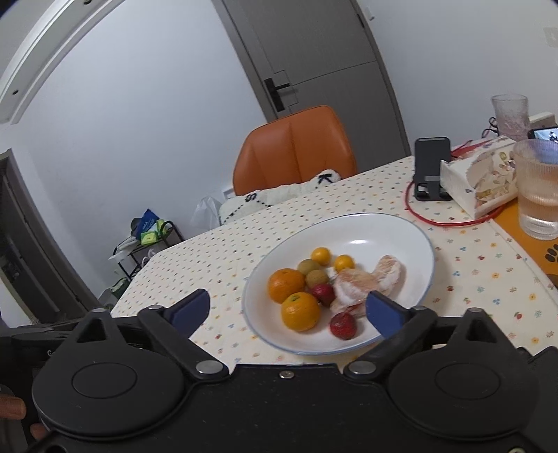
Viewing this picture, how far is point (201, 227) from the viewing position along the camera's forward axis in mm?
1702

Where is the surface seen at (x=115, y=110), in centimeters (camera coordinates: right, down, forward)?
(-132.5, -92.5, 153.9)

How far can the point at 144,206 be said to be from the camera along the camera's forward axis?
192.6 centimetres

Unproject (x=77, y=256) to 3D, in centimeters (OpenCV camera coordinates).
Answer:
(-230.8, 28.5, 216.6)

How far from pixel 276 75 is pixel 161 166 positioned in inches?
42.01

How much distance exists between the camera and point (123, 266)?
6.589ft

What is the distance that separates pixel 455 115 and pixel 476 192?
982mm

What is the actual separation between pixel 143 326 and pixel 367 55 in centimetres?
186.6

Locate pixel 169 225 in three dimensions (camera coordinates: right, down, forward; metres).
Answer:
(-0.930, -0.041, 1.919)

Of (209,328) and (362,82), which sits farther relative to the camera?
(362,82)

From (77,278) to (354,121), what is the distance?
299.0 cm

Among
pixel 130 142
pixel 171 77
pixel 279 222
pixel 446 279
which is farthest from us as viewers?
pixel 130 142

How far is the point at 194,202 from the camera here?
1912 millimetres

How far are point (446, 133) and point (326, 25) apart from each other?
40.55 inches

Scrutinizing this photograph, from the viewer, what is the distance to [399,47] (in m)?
1.087

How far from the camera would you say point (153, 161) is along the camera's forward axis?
175.1cm

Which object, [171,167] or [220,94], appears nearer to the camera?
[220,94]

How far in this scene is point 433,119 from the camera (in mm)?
1148

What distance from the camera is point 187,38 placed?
1.331 metres

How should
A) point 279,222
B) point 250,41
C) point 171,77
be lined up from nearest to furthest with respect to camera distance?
point 279,222
point 250,41
point 171,77

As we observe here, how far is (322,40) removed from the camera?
1353 mm

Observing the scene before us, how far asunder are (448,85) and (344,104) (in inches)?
31.70
